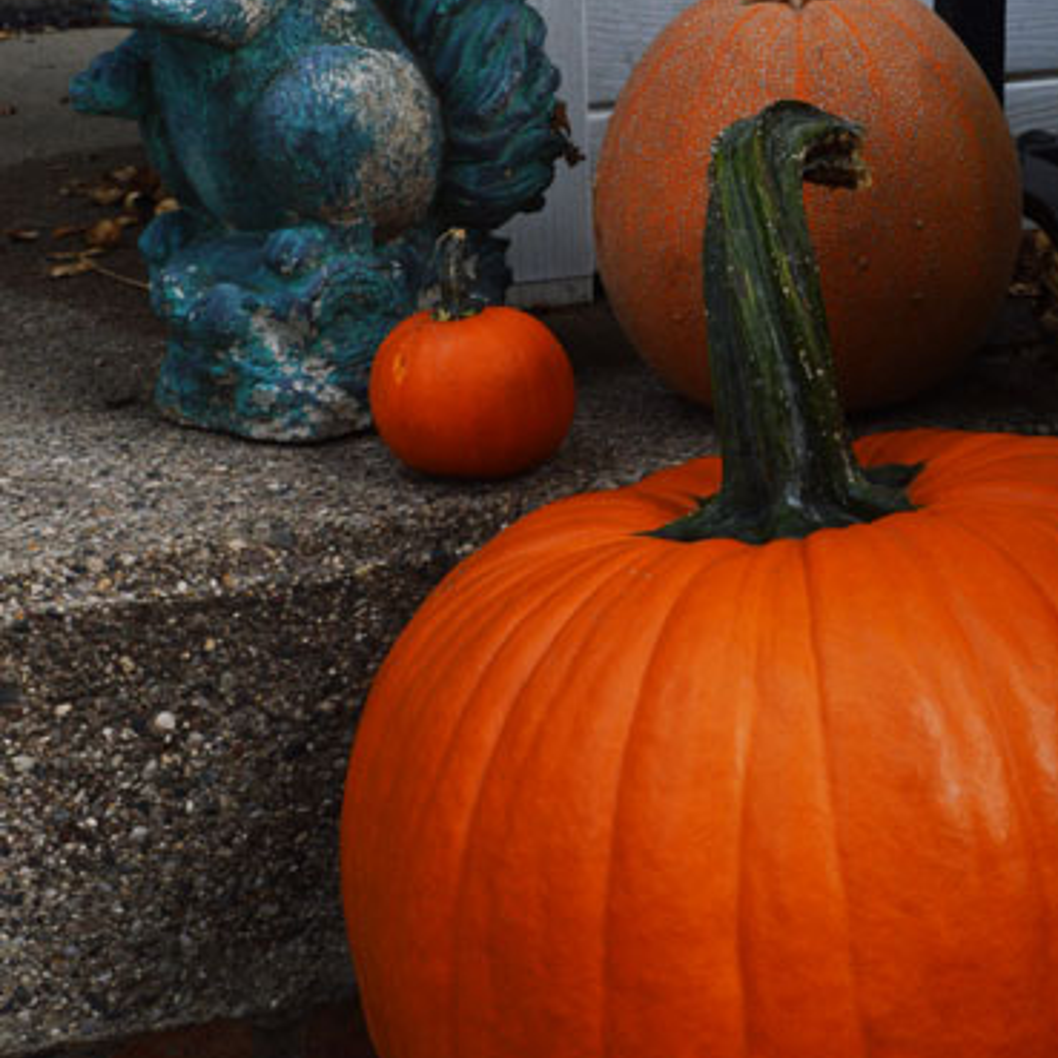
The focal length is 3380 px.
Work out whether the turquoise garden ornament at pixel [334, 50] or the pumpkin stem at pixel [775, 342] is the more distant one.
The turquoise garden ornament
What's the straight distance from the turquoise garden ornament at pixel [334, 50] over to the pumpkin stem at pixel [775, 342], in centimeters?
33 cm
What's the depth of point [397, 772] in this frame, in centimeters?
103 cm
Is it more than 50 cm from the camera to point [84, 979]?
Yes
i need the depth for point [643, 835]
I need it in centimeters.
96 cm
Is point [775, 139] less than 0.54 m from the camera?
No
